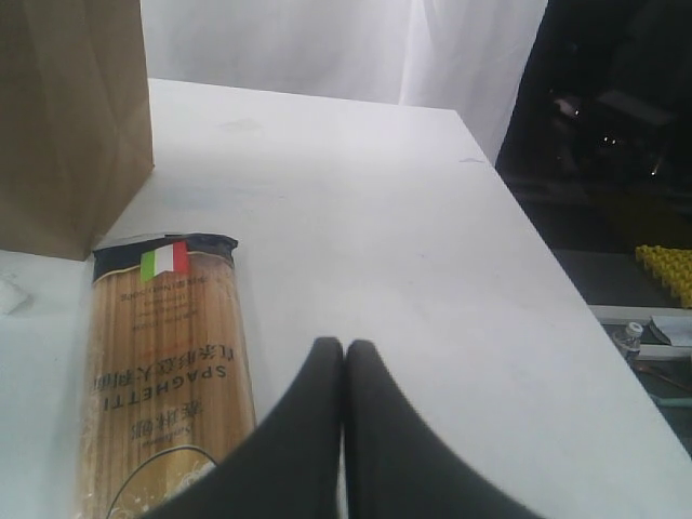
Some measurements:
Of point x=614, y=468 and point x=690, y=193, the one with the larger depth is point x=690, y=193.
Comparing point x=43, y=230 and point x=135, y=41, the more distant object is point x=135, y=41.
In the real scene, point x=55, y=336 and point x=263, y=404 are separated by 5.4 inches, point to point.
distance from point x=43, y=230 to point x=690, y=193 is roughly 101.3 inches
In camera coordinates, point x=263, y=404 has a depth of 12.0 inches.
